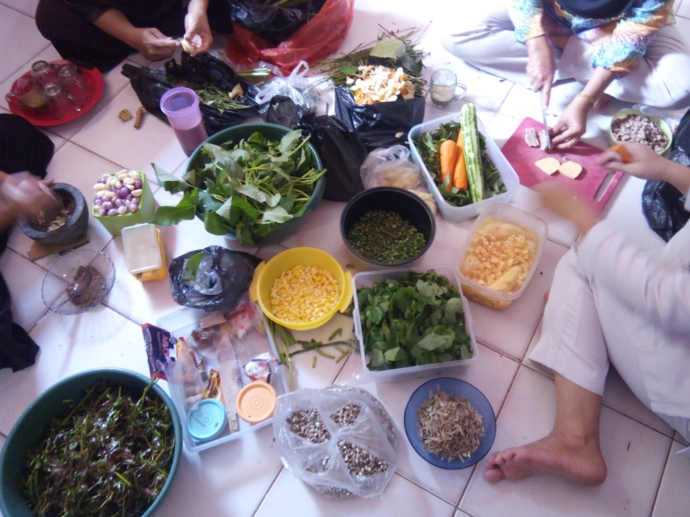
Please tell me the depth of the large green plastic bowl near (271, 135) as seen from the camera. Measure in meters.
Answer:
1.375
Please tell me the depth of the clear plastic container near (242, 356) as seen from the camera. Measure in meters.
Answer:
1.231
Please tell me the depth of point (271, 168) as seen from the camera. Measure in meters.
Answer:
1.226
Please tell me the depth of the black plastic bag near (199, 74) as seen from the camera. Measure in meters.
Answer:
1.511
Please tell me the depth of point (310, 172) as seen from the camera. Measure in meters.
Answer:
1.284
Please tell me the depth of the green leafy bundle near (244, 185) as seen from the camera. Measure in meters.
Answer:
1.206
